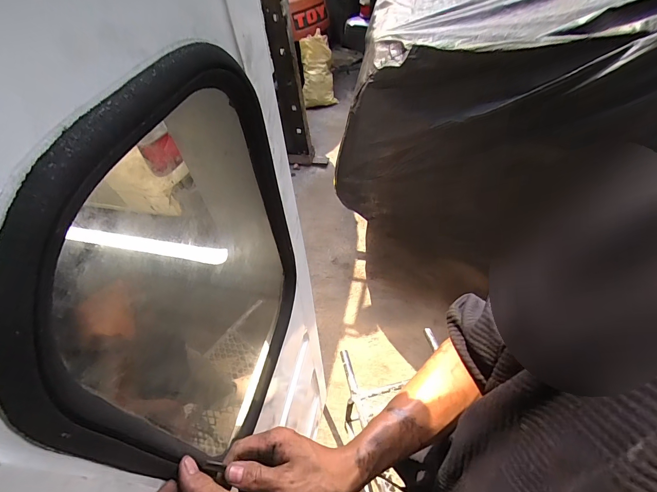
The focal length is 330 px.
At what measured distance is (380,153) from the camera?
4.763ft

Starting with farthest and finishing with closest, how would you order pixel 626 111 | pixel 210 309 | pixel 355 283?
1. pixel 355 283
2. pixel 210 309
3. pixel 626 111

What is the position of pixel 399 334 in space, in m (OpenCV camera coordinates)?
(0.439, 0.556, 2.041)

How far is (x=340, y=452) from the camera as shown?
30.1cm

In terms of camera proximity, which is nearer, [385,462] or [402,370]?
[385,462]

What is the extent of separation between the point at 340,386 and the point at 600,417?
174.4cm

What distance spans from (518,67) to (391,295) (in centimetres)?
146.5

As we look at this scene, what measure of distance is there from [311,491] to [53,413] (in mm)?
217

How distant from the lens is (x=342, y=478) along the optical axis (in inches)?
11.04

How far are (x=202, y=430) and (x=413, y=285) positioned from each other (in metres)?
1.532

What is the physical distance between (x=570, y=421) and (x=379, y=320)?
194.5 cm

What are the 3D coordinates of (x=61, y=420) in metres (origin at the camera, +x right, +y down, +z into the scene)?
(-0.110, 0.072, 0.131)

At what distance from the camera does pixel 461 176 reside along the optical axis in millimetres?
1441

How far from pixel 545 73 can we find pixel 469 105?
238mm

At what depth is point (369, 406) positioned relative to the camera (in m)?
1.247

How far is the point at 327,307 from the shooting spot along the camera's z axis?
7.053ft

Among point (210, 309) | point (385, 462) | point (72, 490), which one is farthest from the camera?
point (210, 309)

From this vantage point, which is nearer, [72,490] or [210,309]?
[72,490]

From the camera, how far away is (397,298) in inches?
87.19

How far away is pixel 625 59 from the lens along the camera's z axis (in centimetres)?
105.3

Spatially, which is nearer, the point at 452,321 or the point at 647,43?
the point at 452,321

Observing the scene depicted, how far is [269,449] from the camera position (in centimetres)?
28.4

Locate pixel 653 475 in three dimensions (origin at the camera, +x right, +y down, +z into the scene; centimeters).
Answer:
(15.0, 10.6, 15.3)
